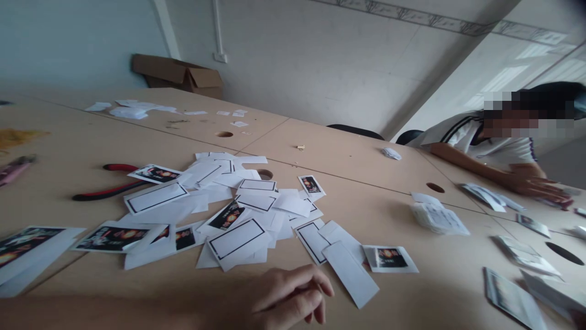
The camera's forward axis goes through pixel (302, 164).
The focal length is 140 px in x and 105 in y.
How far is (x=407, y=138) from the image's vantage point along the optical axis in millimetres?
1142

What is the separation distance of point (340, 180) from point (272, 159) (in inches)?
7.87

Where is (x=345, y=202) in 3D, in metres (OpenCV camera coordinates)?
(0.096, 0.113, 0.325)

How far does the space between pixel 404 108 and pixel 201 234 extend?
196.5 cm

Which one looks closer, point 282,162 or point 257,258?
point 257,258

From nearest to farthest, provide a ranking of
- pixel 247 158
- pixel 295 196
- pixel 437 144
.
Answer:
pixel 295 196, pixel 247 158, pixel 437 144

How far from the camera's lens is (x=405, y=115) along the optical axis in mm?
1525

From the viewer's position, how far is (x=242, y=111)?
0.703 metres

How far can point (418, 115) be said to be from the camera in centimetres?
252.4

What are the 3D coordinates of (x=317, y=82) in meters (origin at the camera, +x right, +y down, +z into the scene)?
(0.158, -1.098, 1.458)

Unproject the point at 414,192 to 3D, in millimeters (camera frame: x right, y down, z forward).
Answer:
(323, 106, 413)

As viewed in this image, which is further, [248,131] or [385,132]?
[385,132]

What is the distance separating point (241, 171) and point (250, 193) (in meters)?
0.081

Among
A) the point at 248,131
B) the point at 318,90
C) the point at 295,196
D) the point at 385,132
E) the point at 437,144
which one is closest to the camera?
the point at 295,196

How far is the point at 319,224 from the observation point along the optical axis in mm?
253

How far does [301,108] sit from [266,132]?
4.216 ft

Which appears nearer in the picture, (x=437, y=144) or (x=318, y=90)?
(x=437, y=144)

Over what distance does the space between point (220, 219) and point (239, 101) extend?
5.808ft

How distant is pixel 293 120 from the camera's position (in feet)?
2.450

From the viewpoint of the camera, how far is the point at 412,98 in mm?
1401

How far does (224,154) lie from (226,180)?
0.120m

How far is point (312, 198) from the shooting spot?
0.302m

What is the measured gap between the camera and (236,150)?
1.323 feet
